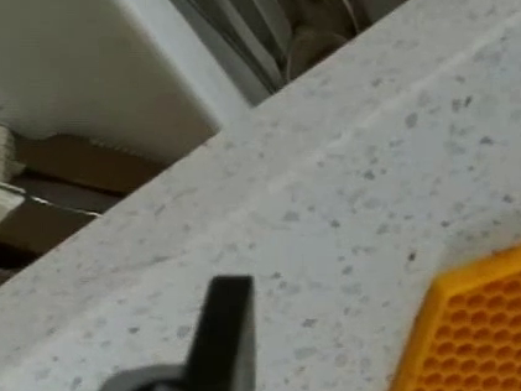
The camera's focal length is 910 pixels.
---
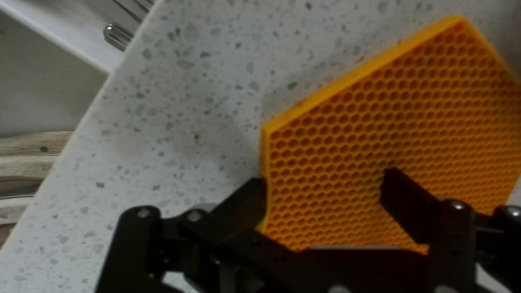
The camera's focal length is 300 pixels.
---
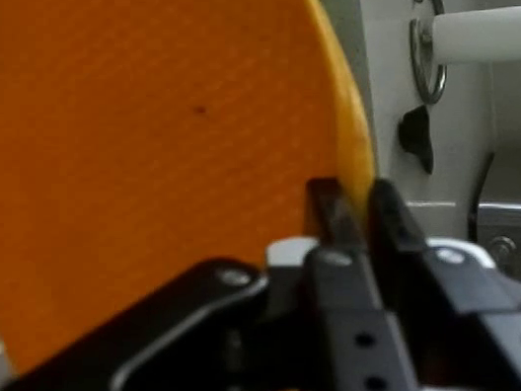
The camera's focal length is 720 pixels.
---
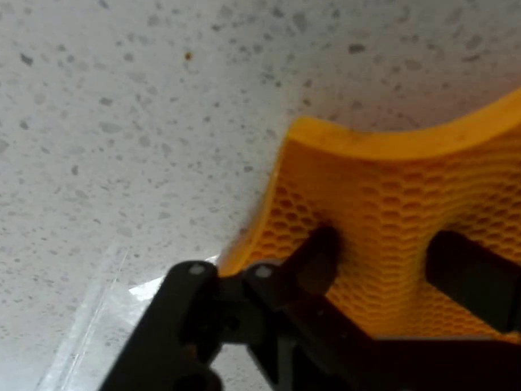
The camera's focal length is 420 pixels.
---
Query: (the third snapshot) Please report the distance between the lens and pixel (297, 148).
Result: ~7.2 inches
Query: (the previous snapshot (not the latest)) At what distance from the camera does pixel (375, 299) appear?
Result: ~4.4 inches
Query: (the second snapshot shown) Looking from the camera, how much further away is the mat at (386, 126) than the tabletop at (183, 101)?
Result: ~1.0 inches
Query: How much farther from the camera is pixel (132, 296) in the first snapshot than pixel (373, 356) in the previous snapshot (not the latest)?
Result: 4.5 inches
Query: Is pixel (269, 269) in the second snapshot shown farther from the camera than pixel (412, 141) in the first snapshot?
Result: no
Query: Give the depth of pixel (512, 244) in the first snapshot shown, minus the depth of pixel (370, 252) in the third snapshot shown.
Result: 3.1 inches
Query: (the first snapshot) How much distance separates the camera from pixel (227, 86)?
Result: ~13.6 inches
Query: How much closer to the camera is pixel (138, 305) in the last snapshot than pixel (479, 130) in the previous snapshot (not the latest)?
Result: 34.6 inches
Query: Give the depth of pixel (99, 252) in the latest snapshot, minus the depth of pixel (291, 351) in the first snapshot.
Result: -2.0 inches
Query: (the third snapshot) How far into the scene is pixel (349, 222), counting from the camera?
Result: ~5.7 inches
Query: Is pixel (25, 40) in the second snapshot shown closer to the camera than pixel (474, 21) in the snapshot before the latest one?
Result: yes
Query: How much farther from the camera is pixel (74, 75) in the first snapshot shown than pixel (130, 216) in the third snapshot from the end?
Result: 9.2 inches
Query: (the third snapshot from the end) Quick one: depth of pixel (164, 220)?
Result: ~4.4 inches
